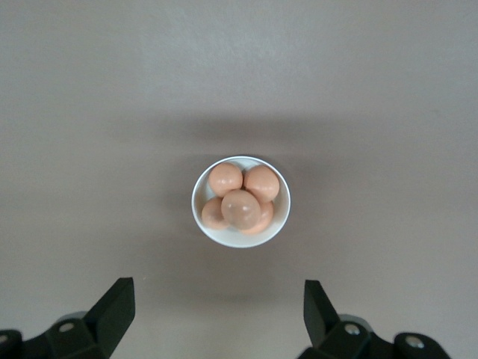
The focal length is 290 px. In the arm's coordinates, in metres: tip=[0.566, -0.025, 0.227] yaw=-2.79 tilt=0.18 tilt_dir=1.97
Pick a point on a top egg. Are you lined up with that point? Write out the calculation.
Top egg: at (225, 179)
Going straight down, the gripper lands at: (228, 186)
Error right in the image ≈ -0.004 m
Error up in the image ≈ 0.008 m
Image right, in the arm's axes = (cos(yaw), sin(yaw)) = (cos(-2.79), sin(-2.79)) = (-0.939, -0.344)
Image up, in the arm's axes = (-sin(yaw), cos(yaw)) = (0.344, -0.939)
Move = error right * image right + error up * image up = -0.004 * (-0.939, -0.344) + 0.008 * (0.344, -0.939) = (0.007, -0.006) m
Goal = tip + move = (0.566, -0.025) + (0.007, -0.006) = (0.573, -0.031) m
Length of the move = sqrt(0.007^2 + (-0.006)^2) = 0.009 m
Lined up (within 0.02 m)? 0.009 < 0.02, so yes
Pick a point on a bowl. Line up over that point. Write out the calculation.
Bowl: at (229, 237)
Going straight down, the gripper lands at: (228, 186)
Error right in the image ≈ -0.001 m
Error up in the image ≈ -0.074 m
Image right, in the arm's axes = (cos(yaw), sin(yaw)) = (cos(-2.79), sin(-2.79)) = (-0.939, -0.344)
Image up, in the arm's axes = (-sin(yaw), cos(yaw)) = (0.344, -0.939)
Move = error right * image right + error up * image up = -0.001 * (-0.939, -0.344) + (-0.074) * (0.344, -0.939) = (-0.025, 0.070) m
Goal = tip + move = (0.566, -0.025) + (-0.025, 0.070) = (0.541, 0.045) m
Length of the move = sqrt((-0.025)^2 + 0.070^2) = 0.074 m
Lined up to begin with (within 0.02 m)? 0.074 >= 0.02, so no
